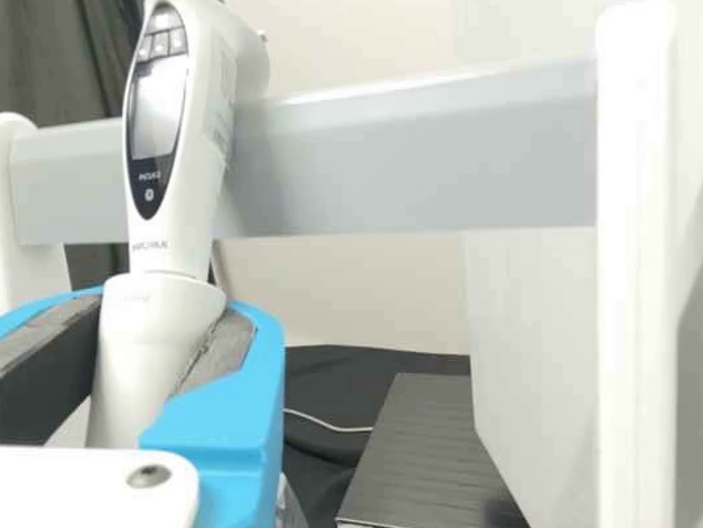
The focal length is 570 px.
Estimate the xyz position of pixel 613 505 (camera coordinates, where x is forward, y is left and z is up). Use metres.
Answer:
(0.175, -0.078, -0.072)

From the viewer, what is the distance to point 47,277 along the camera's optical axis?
0.928 feet

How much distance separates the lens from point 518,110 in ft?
0.580

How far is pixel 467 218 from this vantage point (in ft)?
0.620

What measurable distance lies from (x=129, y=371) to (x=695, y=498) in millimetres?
233

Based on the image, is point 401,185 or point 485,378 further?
point 485,378

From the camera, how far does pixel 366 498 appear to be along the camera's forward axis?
53.9 cm

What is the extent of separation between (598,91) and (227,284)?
1100 millimetres

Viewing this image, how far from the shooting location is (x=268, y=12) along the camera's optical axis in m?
0.991

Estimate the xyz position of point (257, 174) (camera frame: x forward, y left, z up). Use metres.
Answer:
(0.214, 0.035, 0.034)

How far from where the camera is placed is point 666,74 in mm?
158

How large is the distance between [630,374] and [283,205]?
4.99 inches

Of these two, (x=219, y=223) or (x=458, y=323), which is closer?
(x=219, y=223)

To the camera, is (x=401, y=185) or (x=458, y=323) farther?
(x=458, y=323)

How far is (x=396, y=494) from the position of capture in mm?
539

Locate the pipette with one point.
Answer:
[181, 150]

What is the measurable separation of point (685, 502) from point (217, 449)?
0.801ft

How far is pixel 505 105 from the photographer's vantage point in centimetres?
17.8
